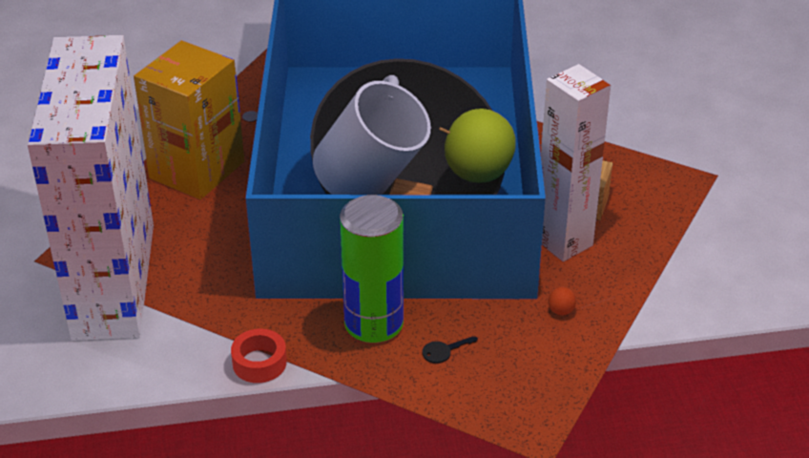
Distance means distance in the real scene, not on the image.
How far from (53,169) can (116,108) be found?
8.4cm

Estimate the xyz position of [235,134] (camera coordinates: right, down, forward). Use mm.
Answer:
(-171, -96, 1409)

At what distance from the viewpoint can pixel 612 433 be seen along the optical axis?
2.141m

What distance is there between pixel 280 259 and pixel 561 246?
0.268 metres

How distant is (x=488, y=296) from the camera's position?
1285mm

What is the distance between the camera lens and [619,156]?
1.450m

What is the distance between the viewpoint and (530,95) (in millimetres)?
1325

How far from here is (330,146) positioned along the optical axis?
126.2 centimetres

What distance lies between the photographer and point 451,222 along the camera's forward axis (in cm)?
122.7

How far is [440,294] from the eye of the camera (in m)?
1.283

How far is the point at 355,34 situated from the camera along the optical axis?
5.060 feet

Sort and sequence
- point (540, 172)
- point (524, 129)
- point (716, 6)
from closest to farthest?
point (540, 172)
point (524, 129)
point (716, 6)

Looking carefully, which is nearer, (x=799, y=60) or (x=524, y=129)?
(x=524, y=129)

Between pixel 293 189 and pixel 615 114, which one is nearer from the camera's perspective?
pixel 293 189

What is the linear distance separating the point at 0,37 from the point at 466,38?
1.793 feet

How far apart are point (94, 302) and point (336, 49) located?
471 mm

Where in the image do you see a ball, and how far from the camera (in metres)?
(562, 301), 1.253 metres

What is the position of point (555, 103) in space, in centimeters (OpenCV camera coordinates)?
(13.4, -11.1, 123.1)
